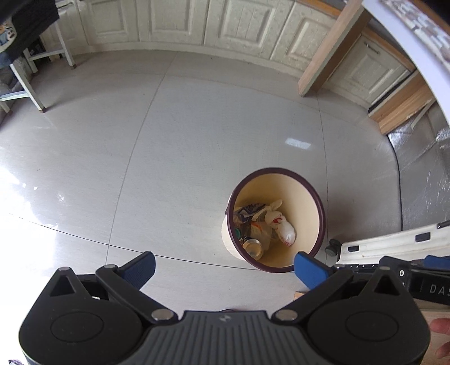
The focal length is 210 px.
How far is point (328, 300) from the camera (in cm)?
7.0
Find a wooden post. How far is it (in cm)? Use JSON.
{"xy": [332, 47], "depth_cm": 60.3}
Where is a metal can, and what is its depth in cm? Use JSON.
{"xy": [253, 247], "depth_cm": 58.2}
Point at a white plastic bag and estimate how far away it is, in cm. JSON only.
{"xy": [285, 230], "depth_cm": 59.1}
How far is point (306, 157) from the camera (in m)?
0.825
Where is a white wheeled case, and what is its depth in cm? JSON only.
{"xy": [394, 244], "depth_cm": 42.1}
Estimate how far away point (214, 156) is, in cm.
75.5
